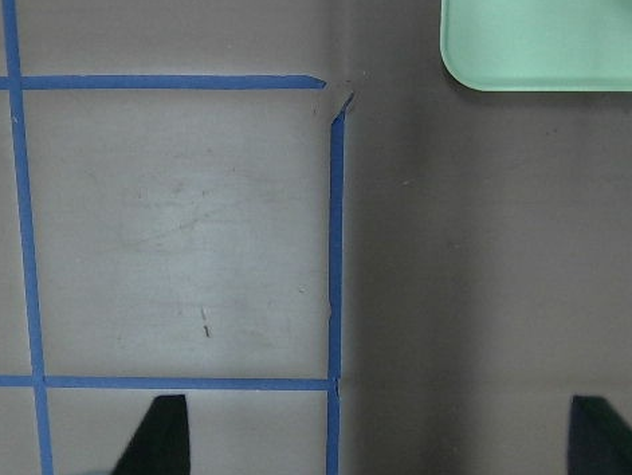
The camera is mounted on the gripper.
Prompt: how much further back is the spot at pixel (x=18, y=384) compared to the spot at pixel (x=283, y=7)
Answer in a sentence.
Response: The difference in camera distance, the spot at pixel (x=18, y=384) minus the spot at pixel (x=283, y=7), is 7 cm.

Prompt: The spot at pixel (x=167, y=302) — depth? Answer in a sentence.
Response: Along the camera's viewing axis, the spot at pixel (x=167, y=302) is 50 cm out.

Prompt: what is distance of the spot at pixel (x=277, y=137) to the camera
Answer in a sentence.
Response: Looking through the camera, the spot at pixel (x=277, y=137) is about 47 cm away.

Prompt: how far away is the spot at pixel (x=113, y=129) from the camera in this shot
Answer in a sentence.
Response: The distance between the lens and the spot at pixel (x=113, y=129) is 47 cm.

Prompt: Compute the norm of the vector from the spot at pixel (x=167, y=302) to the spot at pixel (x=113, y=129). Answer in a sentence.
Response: The distance from the spot at pixel (x=167, y=302) to the spot at pixel (x=113, y=129) is 14 cm.

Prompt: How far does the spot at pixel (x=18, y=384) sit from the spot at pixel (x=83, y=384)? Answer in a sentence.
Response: The spot at pixel (x=83, y=384) and the spot at pixel (x=18, y=384) sit about 5 cm from each other.

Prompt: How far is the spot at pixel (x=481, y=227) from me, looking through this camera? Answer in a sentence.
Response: In this image, the depth of the spot at pixel (x=481, y=227) is roughly 48 cm.

